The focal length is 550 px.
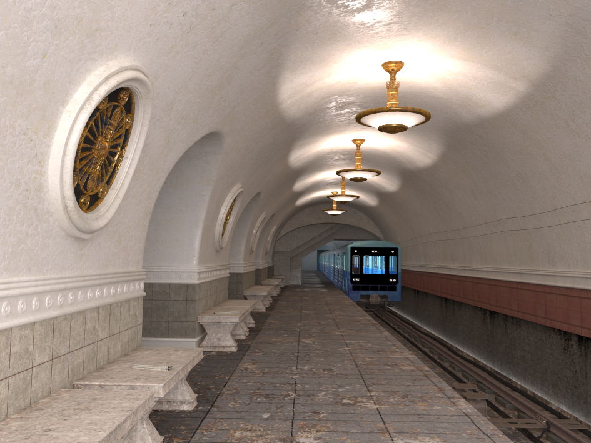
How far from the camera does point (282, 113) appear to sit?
27.1ft

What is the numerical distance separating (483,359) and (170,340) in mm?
7920

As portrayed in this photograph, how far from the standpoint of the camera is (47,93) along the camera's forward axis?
115 inches

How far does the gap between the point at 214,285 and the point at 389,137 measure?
5025 millimetres

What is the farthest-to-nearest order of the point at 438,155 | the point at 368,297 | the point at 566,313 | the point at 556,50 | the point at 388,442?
the point at 368,297 > the point at 438,155 > the point at 566,313 > the point at 556,50 > the point at 388,442

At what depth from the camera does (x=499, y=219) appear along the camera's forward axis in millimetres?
10981

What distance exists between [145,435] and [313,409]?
1727 mm

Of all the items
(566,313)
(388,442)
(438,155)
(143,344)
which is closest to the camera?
(388,442)

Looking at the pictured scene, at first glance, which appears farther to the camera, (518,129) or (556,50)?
(518,129)

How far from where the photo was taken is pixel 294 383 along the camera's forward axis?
6042mm

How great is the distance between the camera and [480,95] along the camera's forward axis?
7890 mm

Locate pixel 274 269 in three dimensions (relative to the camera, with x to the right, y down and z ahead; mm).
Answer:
(-1077, 2440, 28155)

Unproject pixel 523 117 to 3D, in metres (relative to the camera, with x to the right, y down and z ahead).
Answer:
(3.18, -1.46, 7.70)

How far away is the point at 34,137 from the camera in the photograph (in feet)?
9.65

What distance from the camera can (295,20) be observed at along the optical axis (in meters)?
5.36

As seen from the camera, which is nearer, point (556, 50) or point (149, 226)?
point (556, 50)

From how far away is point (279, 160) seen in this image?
11.4m

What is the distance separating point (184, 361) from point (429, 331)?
14627 millimetres

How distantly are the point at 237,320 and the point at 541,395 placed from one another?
5.56 m

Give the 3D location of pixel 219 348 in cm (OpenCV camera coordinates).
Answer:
(-109, 183, 804)

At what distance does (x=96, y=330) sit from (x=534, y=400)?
786 cm

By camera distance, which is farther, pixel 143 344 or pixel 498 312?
pixel 498 312

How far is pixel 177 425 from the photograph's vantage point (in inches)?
176
